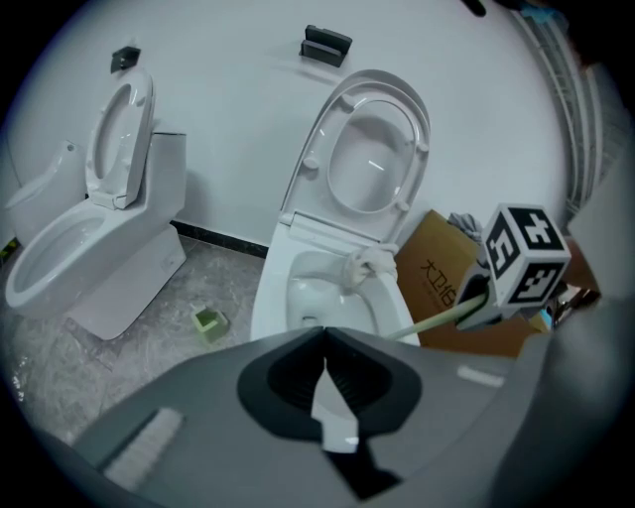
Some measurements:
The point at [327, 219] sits 43.8 cm from the camera.
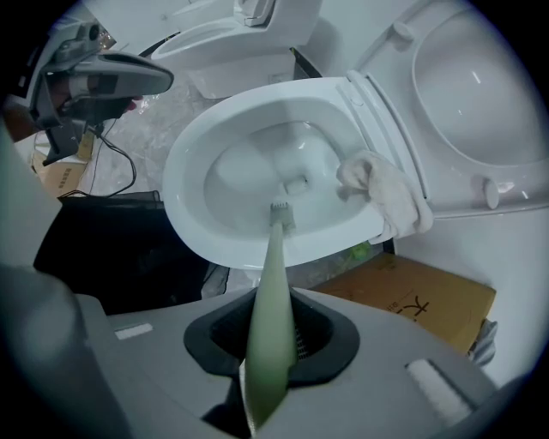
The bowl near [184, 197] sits 20.4 cm from the camera.
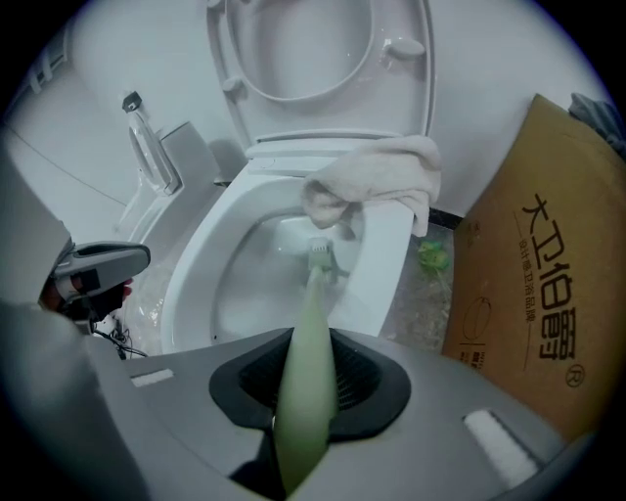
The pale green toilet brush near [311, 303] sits 11.1 cm from the camera.
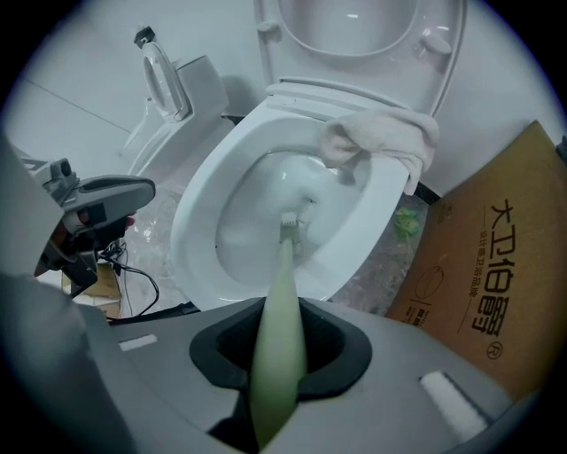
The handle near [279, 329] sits 6.9 cm from the camera.
